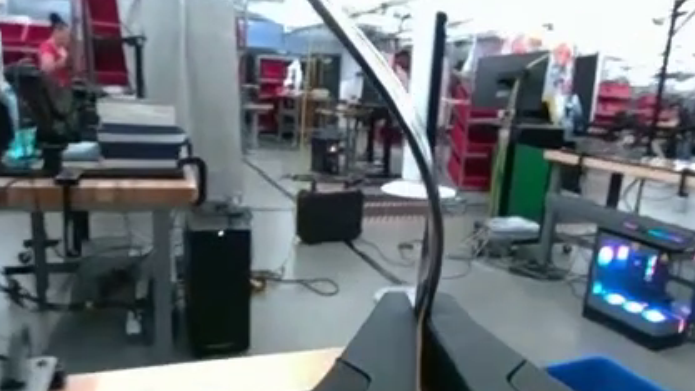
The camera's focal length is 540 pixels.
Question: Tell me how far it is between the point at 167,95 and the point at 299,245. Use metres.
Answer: 1.39

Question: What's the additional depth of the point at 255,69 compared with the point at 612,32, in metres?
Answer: 0.83

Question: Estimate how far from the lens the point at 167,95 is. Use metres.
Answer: 3.84

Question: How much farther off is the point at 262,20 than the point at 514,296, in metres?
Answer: 2.58

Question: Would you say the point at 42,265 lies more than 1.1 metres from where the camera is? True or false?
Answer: True.

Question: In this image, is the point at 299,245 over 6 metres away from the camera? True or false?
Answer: False.

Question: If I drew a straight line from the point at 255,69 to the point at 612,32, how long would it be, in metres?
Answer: 3.56

